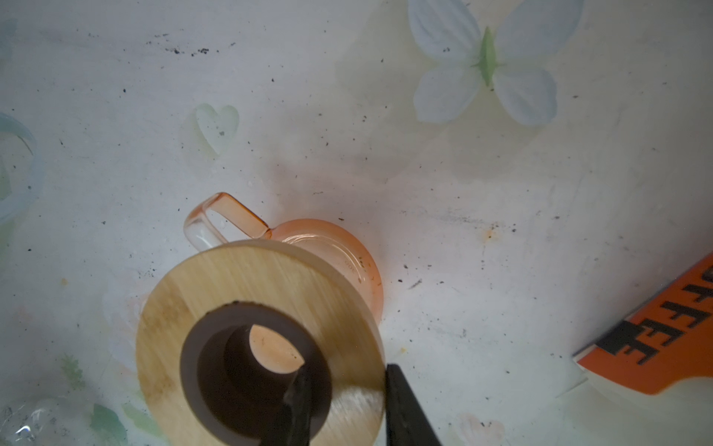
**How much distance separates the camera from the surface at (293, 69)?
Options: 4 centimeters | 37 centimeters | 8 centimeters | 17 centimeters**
17 centimeters

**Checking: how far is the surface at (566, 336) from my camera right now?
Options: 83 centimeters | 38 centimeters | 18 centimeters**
18 centimeters

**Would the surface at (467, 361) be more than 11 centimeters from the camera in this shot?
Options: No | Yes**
Yes

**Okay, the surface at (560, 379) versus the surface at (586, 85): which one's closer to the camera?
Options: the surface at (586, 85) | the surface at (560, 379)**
the surface at (586, 85)

